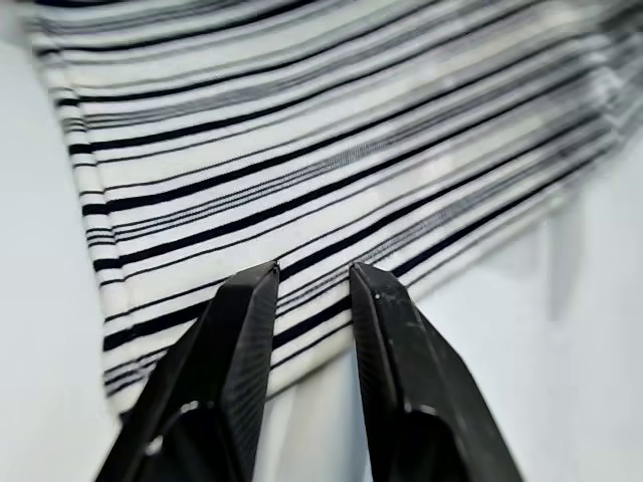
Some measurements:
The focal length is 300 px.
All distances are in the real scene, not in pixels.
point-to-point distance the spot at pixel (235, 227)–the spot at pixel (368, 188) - 53 millimeters.
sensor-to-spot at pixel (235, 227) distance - 105 millimeters.
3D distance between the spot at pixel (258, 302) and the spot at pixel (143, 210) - 56 millimeters.
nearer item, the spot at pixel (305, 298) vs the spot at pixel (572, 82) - The spot at pixel (305, 298).
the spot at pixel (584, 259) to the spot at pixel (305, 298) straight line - 128 millimeters.
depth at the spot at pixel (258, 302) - 75 millimeters.
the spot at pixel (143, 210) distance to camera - 100 millimeters.
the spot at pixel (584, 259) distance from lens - 136 millimeters.
